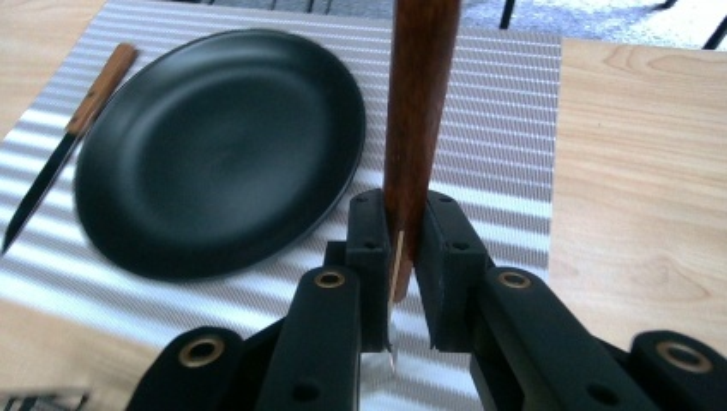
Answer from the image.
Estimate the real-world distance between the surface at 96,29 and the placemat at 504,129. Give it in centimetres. From the surface at 96,29 to the placemat at 504,129 it is 41.4 centimeters.
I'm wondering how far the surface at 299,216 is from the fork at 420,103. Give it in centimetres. The surface at 299,216 lies at a distance from the fork at 420,103 of about 18.0 centimeters.
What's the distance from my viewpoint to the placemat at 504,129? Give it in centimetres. The placemat at 504,129 sits 26.7 centimeters from the camera.
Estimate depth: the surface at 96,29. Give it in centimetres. In this image, the depth of the surface at 96,29 is roughly 38.2 centimeters.
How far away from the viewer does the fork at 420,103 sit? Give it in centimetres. The estimated depth of the fork at 420,103 from the camera is 7.0 centimeters.
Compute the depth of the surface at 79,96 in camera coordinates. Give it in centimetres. The distance between the lens and the surface at 79,96 is 34.3 centimeters.
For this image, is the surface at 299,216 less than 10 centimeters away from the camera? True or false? False
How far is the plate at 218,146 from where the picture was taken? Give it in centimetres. In camera coordinates, the plate at 218,146 has a depth of 28.7 centimeters.
